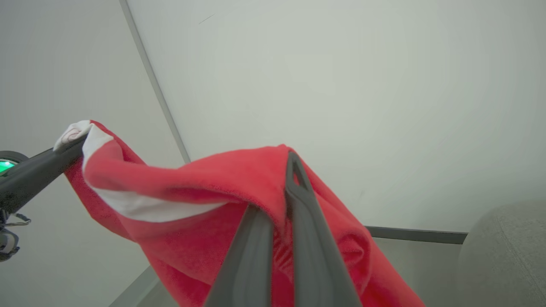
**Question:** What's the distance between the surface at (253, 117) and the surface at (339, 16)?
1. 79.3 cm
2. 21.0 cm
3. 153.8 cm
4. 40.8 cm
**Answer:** 4

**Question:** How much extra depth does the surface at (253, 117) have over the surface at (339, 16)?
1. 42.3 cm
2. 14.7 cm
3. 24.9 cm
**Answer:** 3

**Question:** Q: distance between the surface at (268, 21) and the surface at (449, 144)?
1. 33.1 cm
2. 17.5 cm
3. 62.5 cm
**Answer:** 3

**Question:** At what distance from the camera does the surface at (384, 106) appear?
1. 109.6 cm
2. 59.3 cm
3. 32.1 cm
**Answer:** 2

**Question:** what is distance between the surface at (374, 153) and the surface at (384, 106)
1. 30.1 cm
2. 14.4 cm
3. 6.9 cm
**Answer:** 2

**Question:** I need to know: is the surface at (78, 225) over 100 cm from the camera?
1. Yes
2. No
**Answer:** 2

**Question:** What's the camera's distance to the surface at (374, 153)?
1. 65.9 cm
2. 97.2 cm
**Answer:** 1

